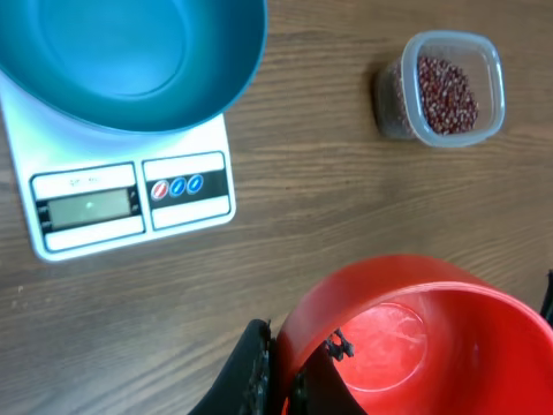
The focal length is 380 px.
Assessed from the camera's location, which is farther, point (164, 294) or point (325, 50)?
point (325, 50)

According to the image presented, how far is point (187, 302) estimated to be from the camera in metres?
0.326

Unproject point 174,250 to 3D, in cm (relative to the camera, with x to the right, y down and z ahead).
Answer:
(-8.6, 3.7, 32.1)

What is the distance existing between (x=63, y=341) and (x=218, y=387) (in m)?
0.272

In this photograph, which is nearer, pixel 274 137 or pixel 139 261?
pixel 139 261

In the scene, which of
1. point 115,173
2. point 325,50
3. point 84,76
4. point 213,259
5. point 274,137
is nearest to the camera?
point 84,76

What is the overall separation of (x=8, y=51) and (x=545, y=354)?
27.6 centimetres

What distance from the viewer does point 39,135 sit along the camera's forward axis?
25.3cm

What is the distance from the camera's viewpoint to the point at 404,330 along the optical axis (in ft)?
0.344

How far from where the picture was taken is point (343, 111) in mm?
412

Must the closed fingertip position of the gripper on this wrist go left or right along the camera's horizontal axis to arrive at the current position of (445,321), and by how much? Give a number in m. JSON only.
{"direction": "right", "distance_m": 0.045}

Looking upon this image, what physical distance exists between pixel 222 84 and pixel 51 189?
0.452 ft

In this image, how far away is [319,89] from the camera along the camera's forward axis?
0.396 meters

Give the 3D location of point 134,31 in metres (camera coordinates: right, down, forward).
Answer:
(-0.102, -0.126, 0.271)

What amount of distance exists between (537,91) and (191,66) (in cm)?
61.3

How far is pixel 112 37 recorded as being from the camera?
0.866 ft

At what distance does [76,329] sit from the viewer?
0.284 meters

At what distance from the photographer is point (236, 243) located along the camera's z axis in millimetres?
349

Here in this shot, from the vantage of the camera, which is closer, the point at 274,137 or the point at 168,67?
the point at 168,67

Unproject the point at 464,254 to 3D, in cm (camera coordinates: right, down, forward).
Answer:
(26.5, 6.6, 51.7)

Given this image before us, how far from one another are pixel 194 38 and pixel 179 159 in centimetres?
9.4

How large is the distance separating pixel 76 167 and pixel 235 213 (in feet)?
0.446

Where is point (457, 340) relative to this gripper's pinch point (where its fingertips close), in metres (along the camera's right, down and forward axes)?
(0.049, 0.003, 0.007)

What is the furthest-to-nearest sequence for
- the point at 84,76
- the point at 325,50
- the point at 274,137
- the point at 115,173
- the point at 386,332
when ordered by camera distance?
1. the point at 325,50
2. the point at 274,137
3. the point at 115,173
4. the point at 84,76
5. the point at 386,332

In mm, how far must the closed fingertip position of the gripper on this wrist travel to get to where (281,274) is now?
279

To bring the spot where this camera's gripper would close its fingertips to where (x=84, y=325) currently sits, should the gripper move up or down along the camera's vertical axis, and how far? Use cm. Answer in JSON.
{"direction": "down", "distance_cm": 5.6}

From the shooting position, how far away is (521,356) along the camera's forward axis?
0.310 feet
